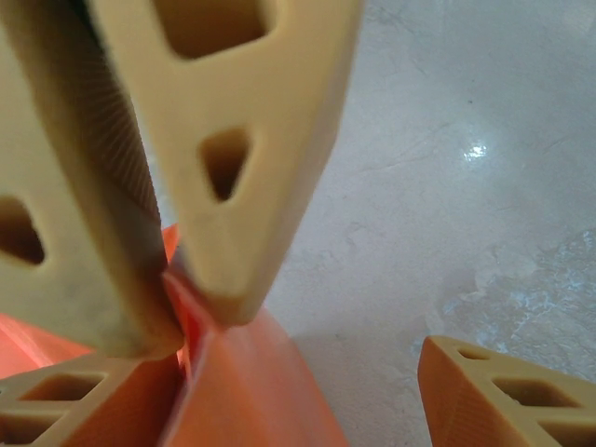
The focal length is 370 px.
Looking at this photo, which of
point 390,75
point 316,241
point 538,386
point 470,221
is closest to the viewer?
point 538,386

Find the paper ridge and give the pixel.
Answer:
(247, 391)

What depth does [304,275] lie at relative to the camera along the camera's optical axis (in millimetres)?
263

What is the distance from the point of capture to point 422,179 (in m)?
0.276

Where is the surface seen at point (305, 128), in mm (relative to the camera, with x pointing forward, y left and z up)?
(38, -1, 9)

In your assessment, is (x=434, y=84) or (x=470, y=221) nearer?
(x=470, y=221)

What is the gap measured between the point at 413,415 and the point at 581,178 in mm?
189

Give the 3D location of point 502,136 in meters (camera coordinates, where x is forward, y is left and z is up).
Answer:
(0.275, -0.156, 0.064)

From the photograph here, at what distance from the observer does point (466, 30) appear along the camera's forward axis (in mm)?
345

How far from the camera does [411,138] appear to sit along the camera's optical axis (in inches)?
11.76

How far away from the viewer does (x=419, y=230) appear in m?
0.256

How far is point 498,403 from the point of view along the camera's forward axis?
6.1 centimetres

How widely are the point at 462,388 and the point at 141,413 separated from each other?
0.215 feet

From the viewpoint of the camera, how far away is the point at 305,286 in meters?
0.258

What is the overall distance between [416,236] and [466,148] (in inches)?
3.31

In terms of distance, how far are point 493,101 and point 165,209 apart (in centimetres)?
28.6

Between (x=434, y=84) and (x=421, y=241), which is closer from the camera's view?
(x=421, y=241)

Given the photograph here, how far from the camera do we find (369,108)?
32.9cm
